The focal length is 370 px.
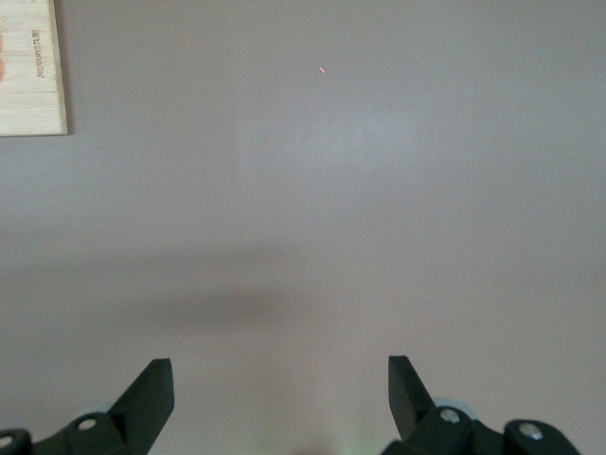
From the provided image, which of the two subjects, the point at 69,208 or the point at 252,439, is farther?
the point at 252,439

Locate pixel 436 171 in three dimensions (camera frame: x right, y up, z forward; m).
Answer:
(0.220, 0.097, 0.610)

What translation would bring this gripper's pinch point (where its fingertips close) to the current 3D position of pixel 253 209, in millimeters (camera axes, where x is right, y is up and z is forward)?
(-76, 92, 450)

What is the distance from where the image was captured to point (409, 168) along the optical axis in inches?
23.97

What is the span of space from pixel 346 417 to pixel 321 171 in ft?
1.457

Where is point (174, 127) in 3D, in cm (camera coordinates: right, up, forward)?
(-21.3, 16.5, 59.5)

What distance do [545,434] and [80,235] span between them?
684 millimetres

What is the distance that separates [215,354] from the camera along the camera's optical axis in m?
0.643

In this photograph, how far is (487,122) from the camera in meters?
0.601

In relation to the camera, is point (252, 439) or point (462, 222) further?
point (252, 439)

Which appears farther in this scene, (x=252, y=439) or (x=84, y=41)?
(x=252, y=439)

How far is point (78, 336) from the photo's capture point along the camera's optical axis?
63.5 centimetres

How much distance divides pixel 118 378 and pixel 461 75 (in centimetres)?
78.2

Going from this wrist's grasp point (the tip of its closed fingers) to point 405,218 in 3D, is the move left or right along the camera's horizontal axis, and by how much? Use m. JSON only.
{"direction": "right", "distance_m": 0.181}

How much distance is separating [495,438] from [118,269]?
0.639 m

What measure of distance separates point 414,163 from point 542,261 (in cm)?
28.4

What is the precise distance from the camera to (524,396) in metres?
0.662

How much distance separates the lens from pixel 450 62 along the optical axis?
0.589 meters

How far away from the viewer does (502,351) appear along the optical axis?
2.134 ft

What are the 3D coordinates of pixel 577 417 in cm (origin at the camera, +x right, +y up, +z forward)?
(50.0, -34.6, 66.8)

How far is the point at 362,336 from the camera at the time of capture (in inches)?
25.34

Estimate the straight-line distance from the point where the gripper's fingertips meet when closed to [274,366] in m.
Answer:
0.519

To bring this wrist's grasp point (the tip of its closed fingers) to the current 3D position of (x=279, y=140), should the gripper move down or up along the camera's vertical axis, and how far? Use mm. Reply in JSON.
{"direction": "up", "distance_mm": 204}

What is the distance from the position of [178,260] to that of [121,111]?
0.259 meters

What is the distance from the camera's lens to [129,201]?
60.8 cm
